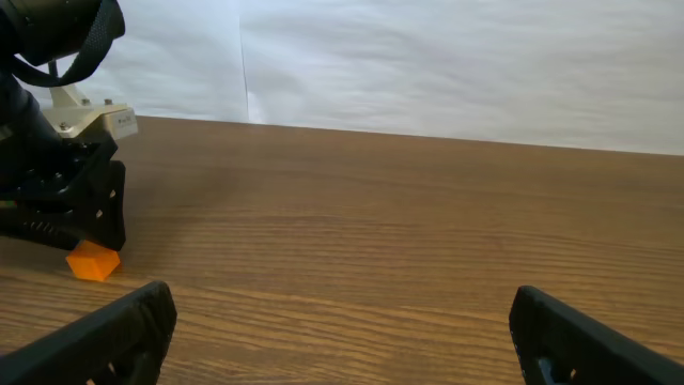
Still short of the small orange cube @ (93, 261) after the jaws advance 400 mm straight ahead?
no
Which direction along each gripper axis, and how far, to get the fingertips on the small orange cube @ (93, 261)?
It's 0.224 m to the left, 0.125 m down and 0.168 m forward in the gripper's frame.
